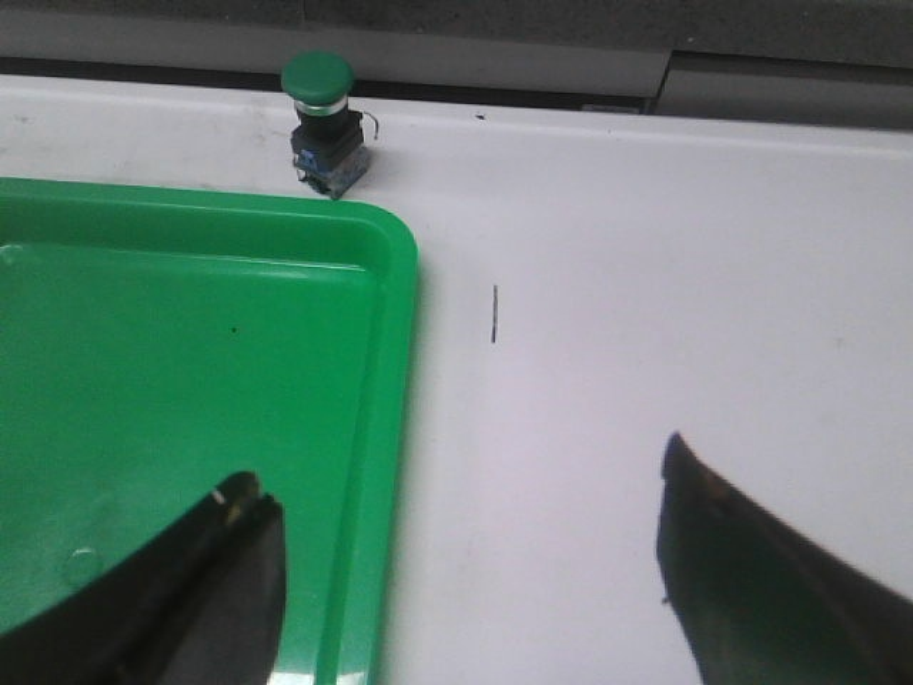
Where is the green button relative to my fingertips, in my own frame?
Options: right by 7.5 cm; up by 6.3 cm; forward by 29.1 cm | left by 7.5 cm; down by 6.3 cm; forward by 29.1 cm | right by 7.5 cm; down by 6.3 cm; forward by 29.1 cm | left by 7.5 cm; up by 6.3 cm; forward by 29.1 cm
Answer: left by 7.5 cm; up by 6.3 cm; forward by 29.1 cm
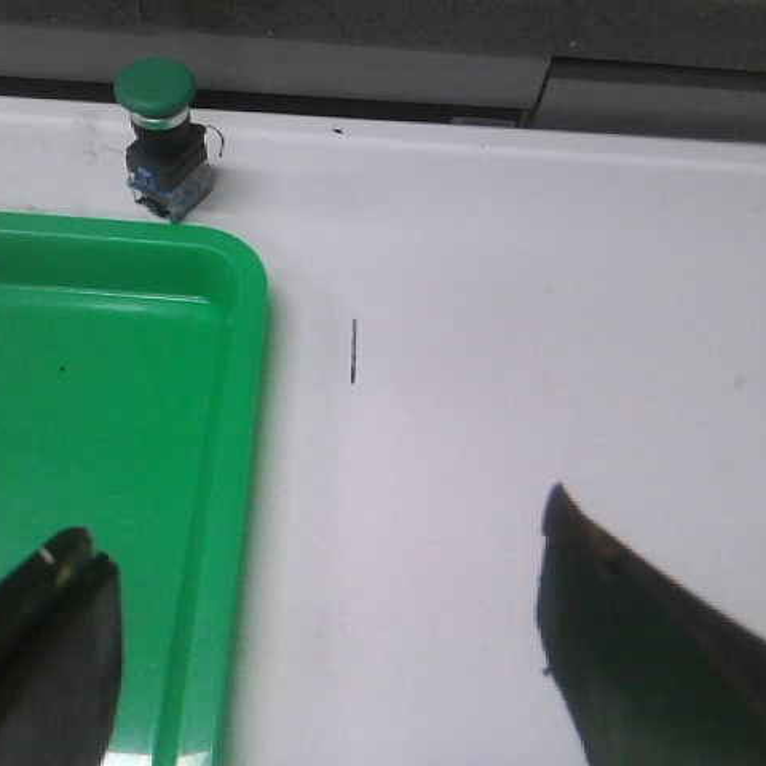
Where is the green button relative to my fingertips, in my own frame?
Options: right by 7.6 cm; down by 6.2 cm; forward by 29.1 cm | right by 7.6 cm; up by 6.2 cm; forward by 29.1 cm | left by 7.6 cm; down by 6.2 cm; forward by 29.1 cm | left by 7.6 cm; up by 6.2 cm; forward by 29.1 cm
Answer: left by 7.6 cm; up by 6.2 cm; forward by 29.1 cm
